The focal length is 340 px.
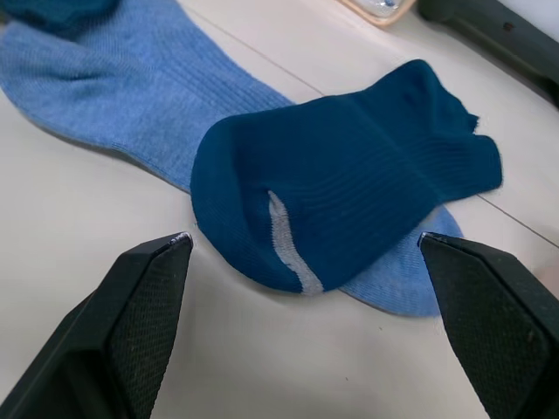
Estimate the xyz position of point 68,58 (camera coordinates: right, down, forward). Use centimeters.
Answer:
(-7.9, -5.6, 12.4)

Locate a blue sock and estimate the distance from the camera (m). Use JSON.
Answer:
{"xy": [113, 96], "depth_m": 0.129}

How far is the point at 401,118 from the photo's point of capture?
8.12 inches

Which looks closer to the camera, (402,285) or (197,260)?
(197,260)

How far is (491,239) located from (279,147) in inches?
5.42

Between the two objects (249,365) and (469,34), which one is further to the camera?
(469,34)

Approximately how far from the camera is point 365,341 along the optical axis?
0.417 feet

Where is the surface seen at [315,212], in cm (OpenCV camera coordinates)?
(1.4, 0.1, 13.3)

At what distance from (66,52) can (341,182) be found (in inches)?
4.62

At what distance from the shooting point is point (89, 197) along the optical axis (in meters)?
0.112

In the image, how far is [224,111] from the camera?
0.490 feet

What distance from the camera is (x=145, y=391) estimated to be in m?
0.068

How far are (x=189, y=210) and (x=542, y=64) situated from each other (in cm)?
36.9

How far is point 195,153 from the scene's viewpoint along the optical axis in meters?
0.133

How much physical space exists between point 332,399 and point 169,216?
8.2 centimetres

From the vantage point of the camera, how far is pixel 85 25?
5.46 inches

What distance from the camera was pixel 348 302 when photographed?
13.3cm

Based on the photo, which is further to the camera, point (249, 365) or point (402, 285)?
point (402, 285)

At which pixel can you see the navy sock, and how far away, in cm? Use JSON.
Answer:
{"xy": [350, 204], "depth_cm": 14.2}
